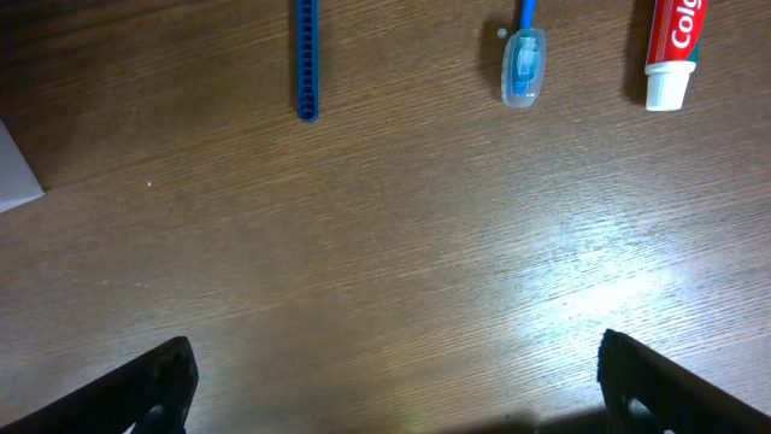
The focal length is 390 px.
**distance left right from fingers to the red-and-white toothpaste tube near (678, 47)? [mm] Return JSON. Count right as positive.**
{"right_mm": 152}

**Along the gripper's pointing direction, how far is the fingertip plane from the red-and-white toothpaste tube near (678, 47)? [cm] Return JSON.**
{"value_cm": 14.7}

